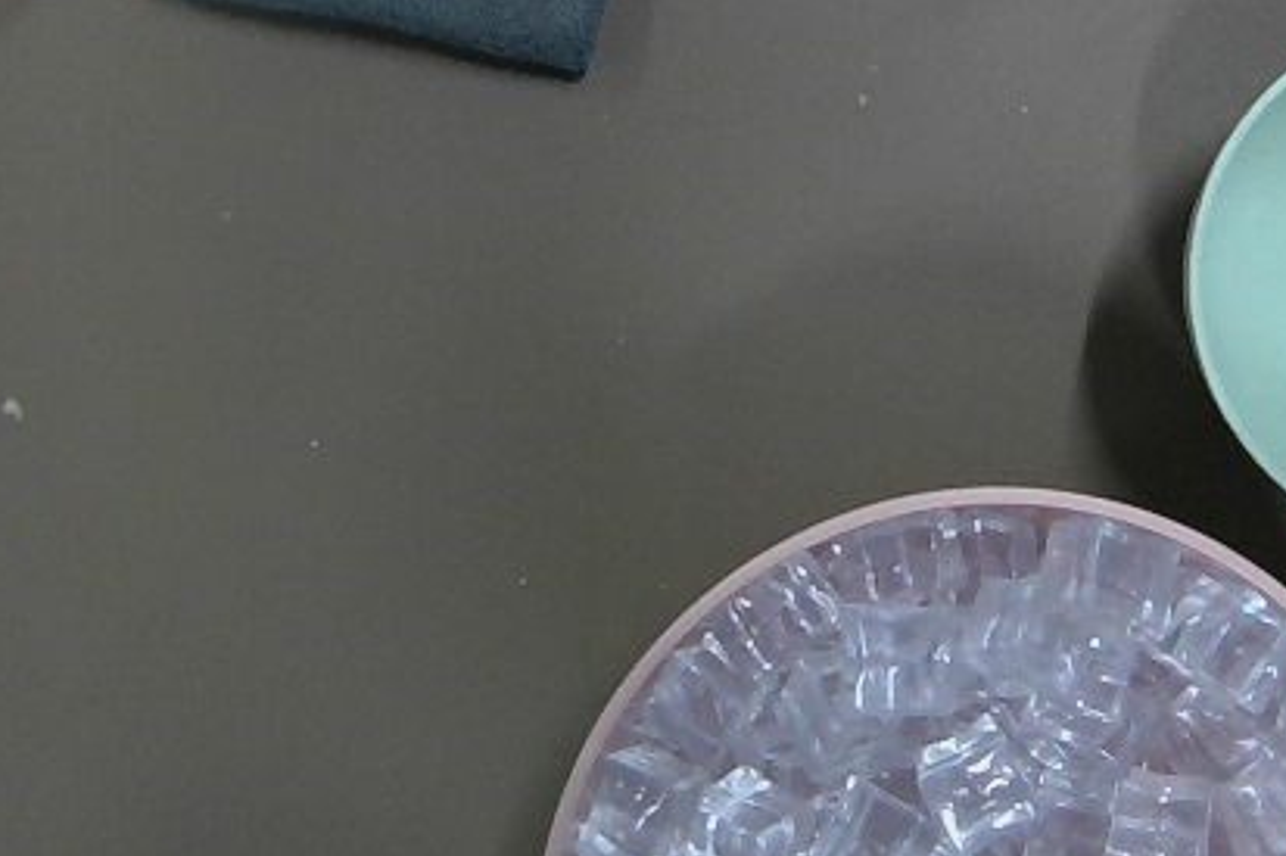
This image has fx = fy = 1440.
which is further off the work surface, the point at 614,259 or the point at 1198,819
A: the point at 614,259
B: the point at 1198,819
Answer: B
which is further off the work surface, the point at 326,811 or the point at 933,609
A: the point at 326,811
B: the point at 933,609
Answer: B
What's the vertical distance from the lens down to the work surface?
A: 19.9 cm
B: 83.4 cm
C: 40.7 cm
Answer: C
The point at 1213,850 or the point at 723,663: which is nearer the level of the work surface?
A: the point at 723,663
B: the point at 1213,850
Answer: B
